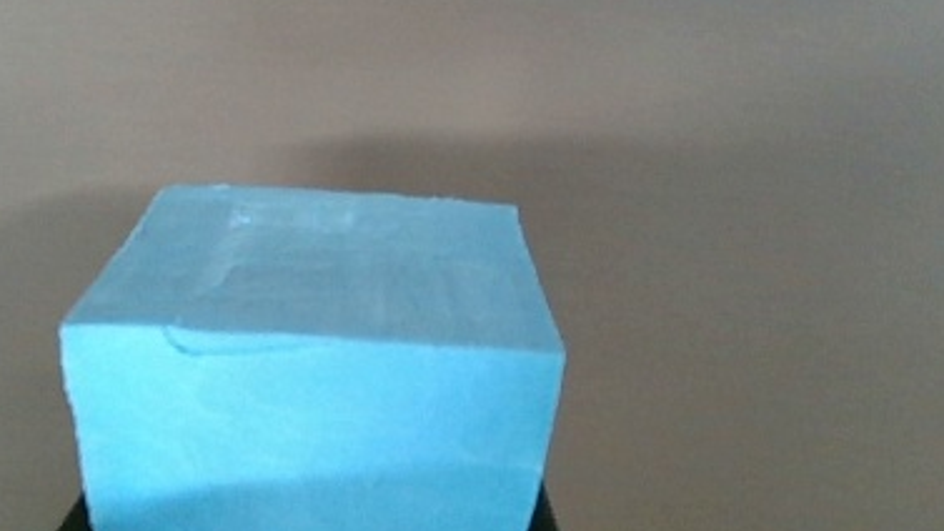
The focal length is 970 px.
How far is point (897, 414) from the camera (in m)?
0.257
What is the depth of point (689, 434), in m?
0.251
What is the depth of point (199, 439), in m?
0.113
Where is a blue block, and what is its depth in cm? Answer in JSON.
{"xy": [314, 376], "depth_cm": 11.2}
